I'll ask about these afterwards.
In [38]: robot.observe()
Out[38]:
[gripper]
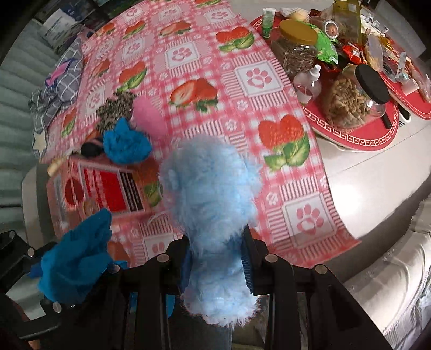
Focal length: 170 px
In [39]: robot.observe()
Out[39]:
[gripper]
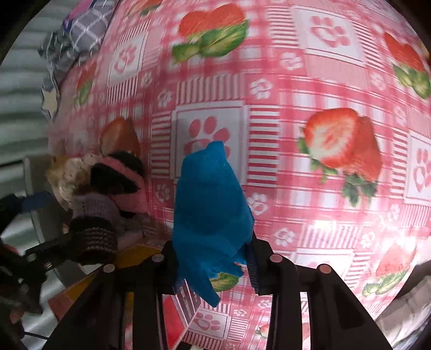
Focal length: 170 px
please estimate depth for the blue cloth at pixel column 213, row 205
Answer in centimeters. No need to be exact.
Looks like 9 centimeters.

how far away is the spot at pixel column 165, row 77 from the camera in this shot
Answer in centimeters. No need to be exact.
Somewhere near 14 centimeters.

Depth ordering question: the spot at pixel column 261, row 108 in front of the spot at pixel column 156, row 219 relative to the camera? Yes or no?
yes

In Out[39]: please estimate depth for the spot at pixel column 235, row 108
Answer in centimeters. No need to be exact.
Estimated at 12 centimeters.

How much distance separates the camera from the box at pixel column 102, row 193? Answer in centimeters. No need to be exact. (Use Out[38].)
The box at pixel column 102, row 193 sits about 17 centimeters away.

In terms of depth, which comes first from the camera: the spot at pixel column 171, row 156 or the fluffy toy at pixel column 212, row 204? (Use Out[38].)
The fluffy toy at pixel column 212, row 204 sits closer.

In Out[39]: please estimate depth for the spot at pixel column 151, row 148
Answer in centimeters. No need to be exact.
Close to 16 centimeters.

